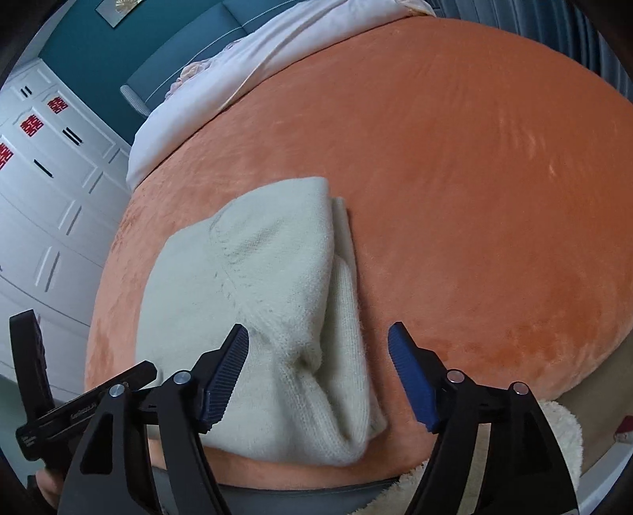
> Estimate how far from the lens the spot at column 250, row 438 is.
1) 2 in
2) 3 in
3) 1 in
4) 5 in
4
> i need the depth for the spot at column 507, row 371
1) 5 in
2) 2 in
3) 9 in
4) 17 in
1
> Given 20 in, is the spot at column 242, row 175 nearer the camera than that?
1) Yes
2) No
1
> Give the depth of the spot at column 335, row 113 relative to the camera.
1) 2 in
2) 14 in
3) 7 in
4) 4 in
2
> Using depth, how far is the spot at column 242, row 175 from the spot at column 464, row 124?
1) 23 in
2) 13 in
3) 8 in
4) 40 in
2
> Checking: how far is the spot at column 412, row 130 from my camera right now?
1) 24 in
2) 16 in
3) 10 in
3
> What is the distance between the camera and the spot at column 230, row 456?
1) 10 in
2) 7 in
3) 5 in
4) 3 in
2
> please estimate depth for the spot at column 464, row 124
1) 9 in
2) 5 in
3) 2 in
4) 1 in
1
